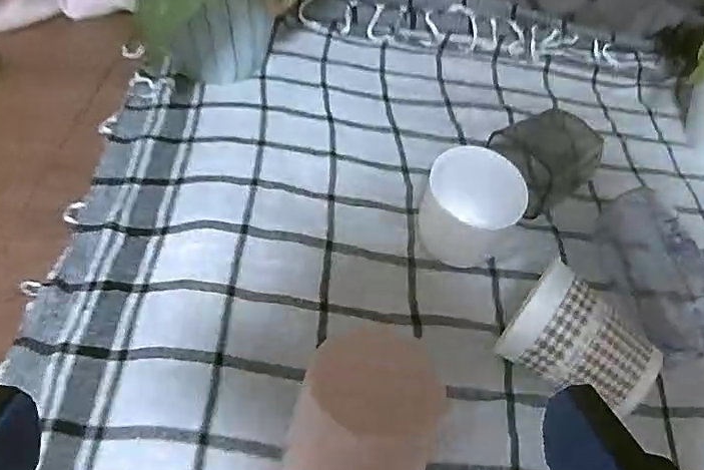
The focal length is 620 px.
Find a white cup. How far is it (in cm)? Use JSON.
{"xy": [474, 201], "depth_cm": 38.0}
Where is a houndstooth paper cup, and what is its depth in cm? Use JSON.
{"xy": [568, 333], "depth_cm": 31.5}
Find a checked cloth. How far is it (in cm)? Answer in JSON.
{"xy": [245, 224], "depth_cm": 43.6}
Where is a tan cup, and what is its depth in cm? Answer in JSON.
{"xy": [374, 401], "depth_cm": 23.2}
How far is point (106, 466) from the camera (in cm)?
30.3
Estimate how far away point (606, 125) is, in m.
0.566
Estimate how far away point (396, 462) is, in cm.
23.3
